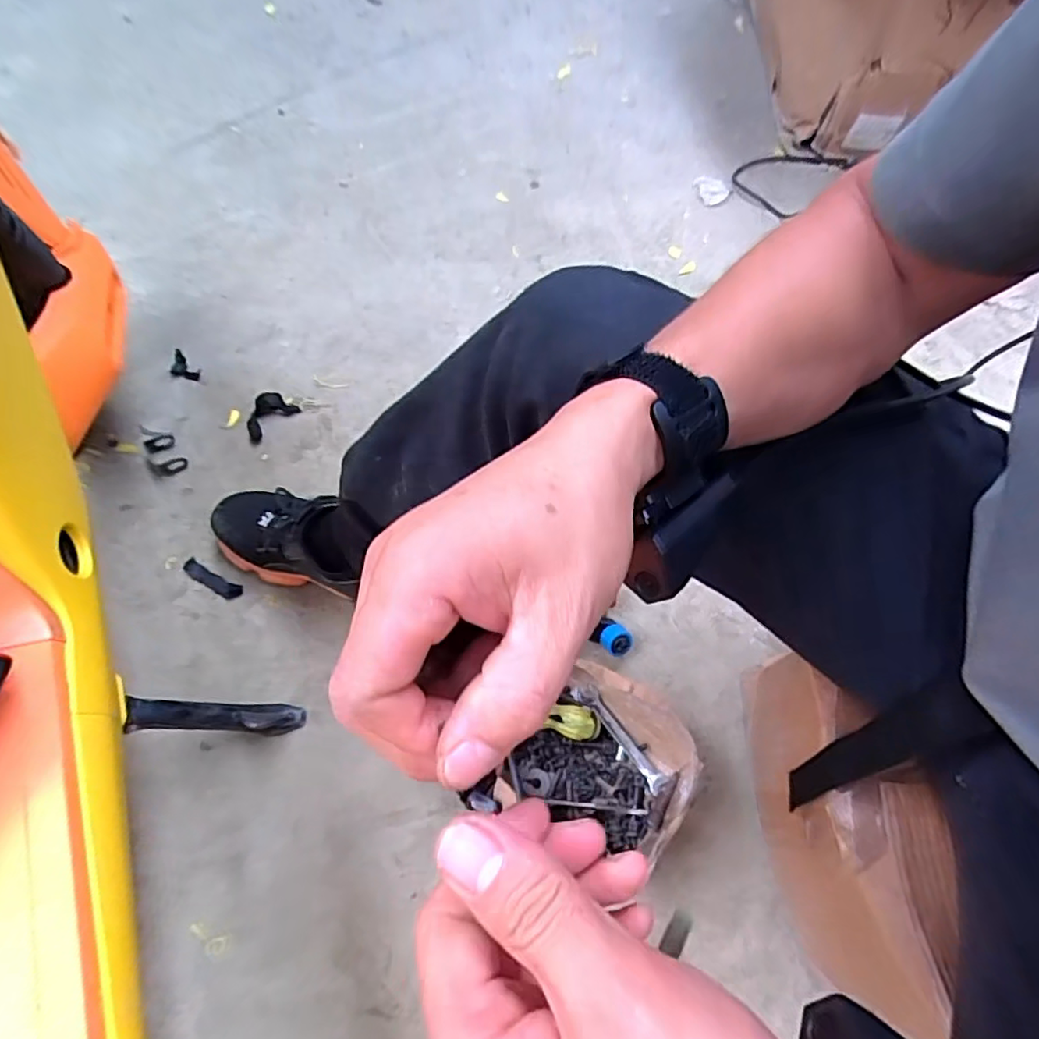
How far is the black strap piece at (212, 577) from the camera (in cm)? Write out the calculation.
Edge pixels: (183, 564), (240, 596)
Real size: about 8.0 cm
Size in the image = sqrt((240 - 183)^2 + (596 - 564)^2) = 65 px
Focal length: about 590 px
Distance = focal length * real size / size in the image = 590 * 8.0 / 65 = 72.6 cm
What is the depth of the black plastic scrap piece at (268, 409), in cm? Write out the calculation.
Edge pixels: (249, 442), (298, 405)
Real size: about 8.5 cm
Size in the image = sqrt((298 - 249)^2 + (442 - 405)^2) = 61 px
Distance = focal length * real size / size in the image = 590 * 8.5 / 61 = 82.2 cm
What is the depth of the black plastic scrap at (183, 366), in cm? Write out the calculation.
Edge pixels: (170, 367), (200, 374)
Real size: about 4.7 cm
Size in the image = sqrt((200 - 170)^2 + (374 - 367)^2) = 31 px
Distance = focal length * real size / size in the image = 590 * 4.7 / 31 = 89.5 cm
